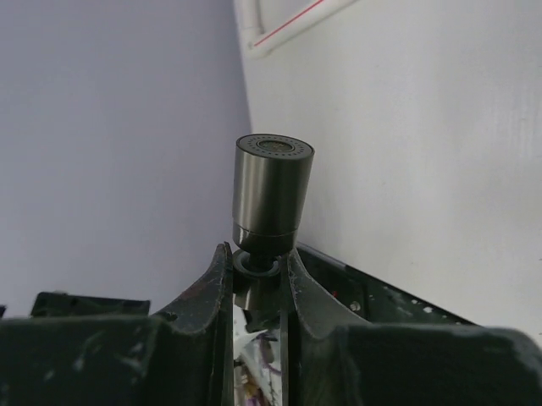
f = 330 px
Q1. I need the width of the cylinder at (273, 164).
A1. 2.5 cm.

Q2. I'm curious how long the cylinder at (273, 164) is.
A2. 4.4 cm.

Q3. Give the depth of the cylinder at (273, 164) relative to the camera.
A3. 10.6 cm.

